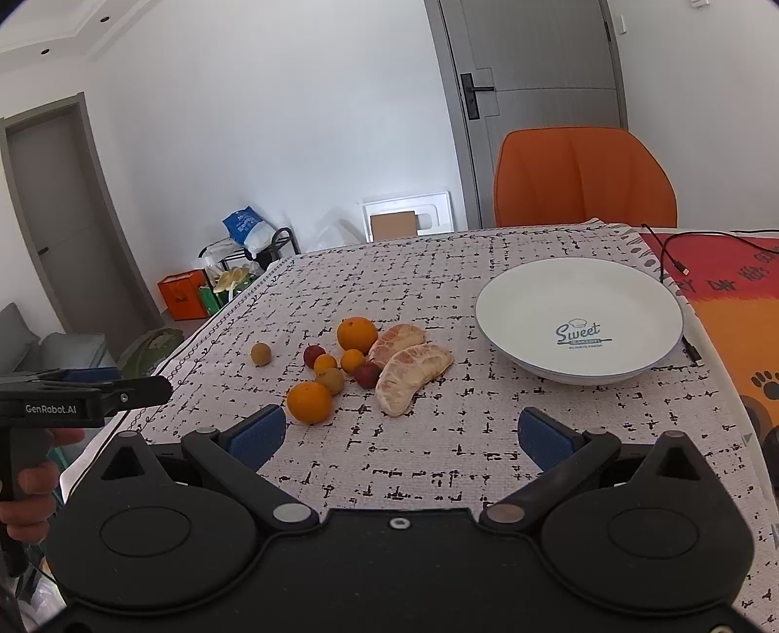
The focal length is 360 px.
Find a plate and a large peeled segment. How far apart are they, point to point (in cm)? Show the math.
Plate: at (572, 319), depth ≈ 34.4 cm
Large peeled segment: at (412, 368), depth ≈ 32.4 cm
Offset in the image plane ≈ 17.1 cm
Depth offset = 34.4 − 32.4 = 2.0 cm
Straight-line distance = √(offset in the image plane² + depth offset²) = √(17.1² + 2.0²) = 17.2 cm
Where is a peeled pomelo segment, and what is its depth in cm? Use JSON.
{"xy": [401, 337], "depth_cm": 36.7}
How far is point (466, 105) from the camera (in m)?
1.47
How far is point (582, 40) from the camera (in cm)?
114.4
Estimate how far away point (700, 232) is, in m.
0.47
